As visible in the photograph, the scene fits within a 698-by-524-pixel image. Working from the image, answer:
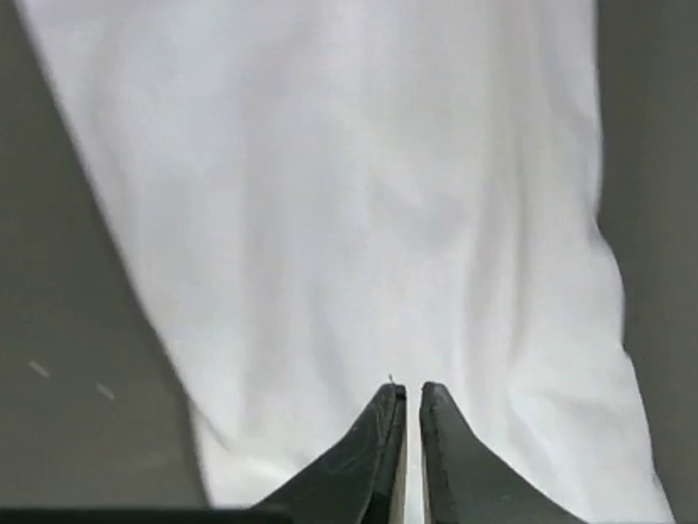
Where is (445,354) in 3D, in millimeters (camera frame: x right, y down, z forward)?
(39, 38, 266)

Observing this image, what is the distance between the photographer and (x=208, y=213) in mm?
221

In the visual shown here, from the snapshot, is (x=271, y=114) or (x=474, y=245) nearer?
(x=271, y=114)

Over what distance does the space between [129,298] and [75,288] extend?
0.02 metres

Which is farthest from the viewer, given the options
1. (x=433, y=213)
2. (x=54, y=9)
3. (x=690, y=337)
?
(x=690, y=337)

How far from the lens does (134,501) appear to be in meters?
0.23

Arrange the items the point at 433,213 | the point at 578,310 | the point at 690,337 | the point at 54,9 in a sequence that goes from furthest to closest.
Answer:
1. the point at 690,337
2. the point at 578,310
3. the point at 433,213
4. the point at 54,9

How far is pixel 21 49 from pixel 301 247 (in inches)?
3.94

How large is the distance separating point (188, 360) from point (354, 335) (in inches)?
2.38

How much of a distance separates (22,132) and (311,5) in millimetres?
96

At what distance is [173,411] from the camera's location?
235 millimetres

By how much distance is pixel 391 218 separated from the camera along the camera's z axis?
0.800 feet

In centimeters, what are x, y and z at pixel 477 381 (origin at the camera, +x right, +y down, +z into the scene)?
(5.4, 5.0, 27.3)

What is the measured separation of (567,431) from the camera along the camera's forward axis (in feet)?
0.94

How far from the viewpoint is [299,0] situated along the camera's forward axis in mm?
219

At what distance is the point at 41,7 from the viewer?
7.80 inches

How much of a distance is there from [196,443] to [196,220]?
0.08m

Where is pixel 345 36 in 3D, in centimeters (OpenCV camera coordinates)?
(-0.1, -7.4, 22.6)

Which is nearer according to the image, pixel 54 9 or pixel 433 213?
pixel 54 9

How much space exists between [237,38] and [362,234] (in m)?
0.08

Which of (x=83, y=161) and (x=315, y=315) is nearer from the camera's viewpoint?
(x=83, y=161)

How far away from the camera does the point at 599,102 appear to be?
0.26 meters

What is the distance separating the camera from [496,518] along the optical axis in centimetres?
7.2
